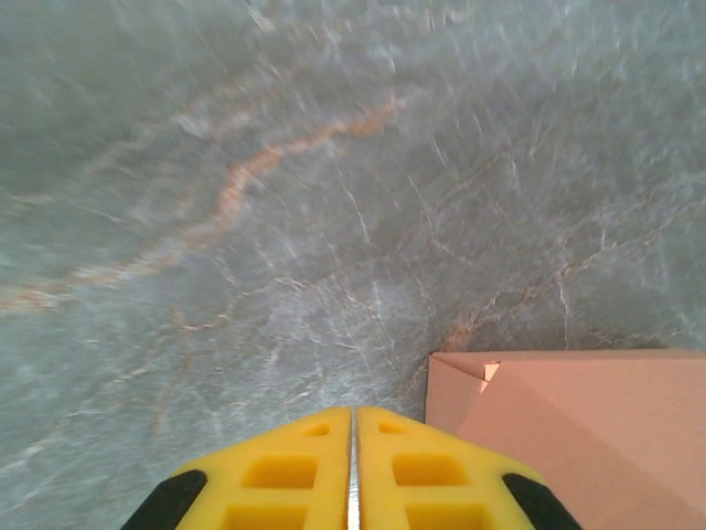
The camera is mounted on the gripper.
Query: How far off is the surface at (x=119, y=358) from whoever took this picture, in mm?
Result: approximately 151 millimetres
Query: What's the z-distance of the surface at (x=174, y=34) from the camera, in mm?
Result: approximately 154 millimetres
Query: Which is the far one, the surface at (x=157, y=366) or the surface at (x=437, y=372)?
Result: the surface at (x=437, y=372)
